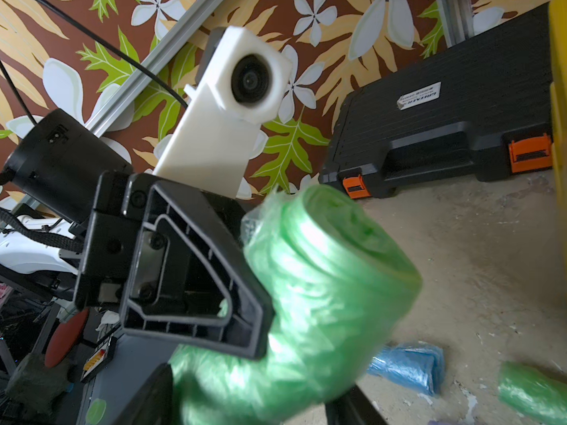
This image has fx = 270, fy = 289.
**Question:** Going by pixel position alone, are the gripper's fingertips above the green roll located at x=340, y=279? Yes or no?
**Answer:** No

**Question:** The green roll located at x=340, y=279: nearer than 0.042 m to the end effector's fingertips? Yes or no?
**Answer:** No

